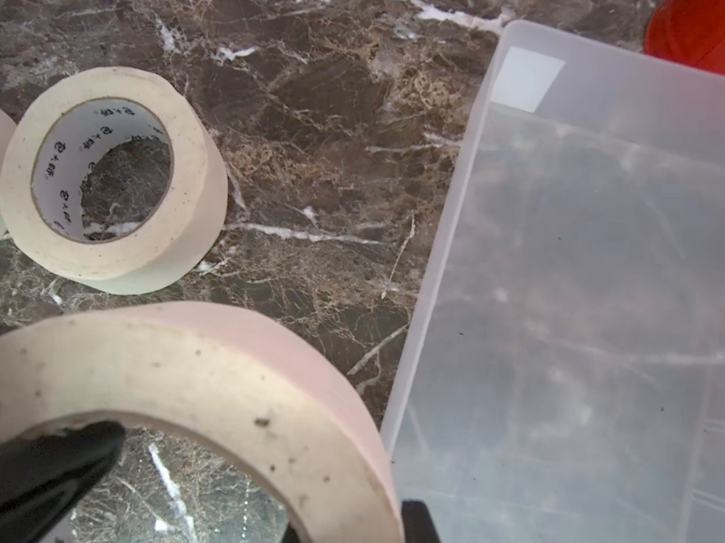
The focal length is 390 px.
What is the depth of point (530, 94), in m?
0.23
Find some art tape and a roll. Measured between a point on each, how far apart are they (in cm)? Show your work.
Art tape: pixel (200, 371), depth ≈ 6.8 cm
Roll: pixel (107, 106), depth ≈ 22.5 cm
Gap in the image plane ≈ 16.4 cm
Depth gap = 22.5 - 6.8 = 15.7 cm
Total distance = sqrt(gap in the image plane^2 + depth gap^2) = sqrt(16.4^2 + 15.7^2) = 22.7 cm
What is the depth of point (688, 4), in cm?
21.7
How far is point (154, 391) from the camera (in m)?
0.07
